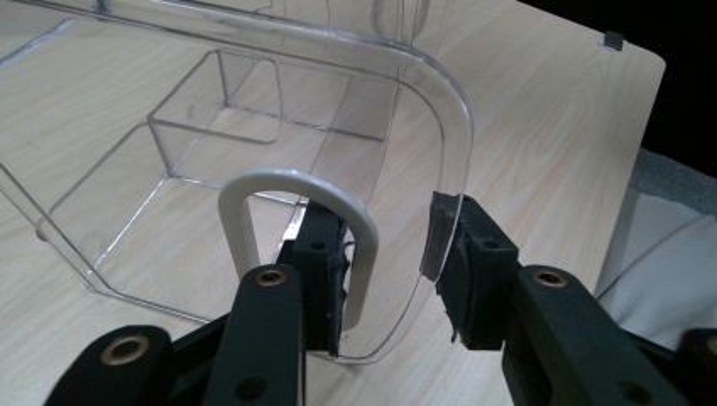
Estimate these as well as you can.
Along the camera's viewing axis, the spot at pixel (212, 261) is 0.19 m out.
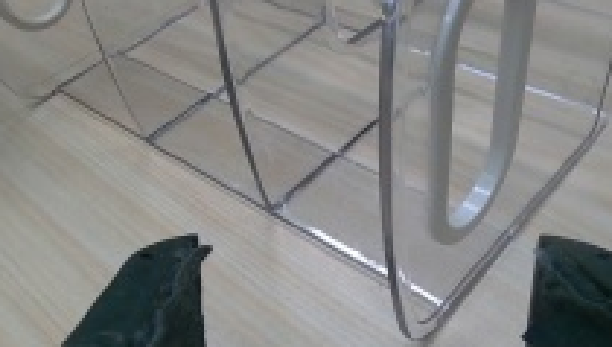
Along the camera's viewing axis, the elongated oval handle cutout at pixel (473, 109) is 0.28 m out.
